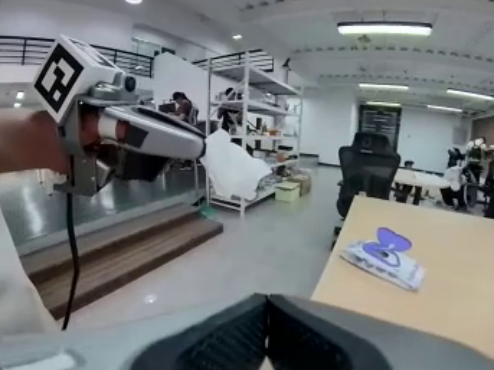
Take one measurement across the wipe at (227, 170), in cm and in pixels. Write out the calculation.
Real span ≈ 4.9 cm
Endpoints: (213, 190), (244, 150)
Span in pixels = √((244 − 213)² + (190 − 150)²) = 51 px
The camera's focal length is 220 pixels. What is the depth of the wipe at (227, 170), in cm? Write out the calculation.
Distance from the camera = focal length × real span / span in pixels = 220 × 4.9 / 51 = 21.1 cm
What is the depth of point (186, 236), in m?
2.037
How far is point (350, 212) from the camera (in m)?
0.988
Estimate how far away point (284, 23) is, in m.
3.197
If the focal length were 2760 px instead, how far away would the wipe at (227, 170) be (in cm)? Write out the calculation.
Distance from the camera = focal length × real span / span in pixels = 2760 × 4.9 / 51 = 265.2 cm
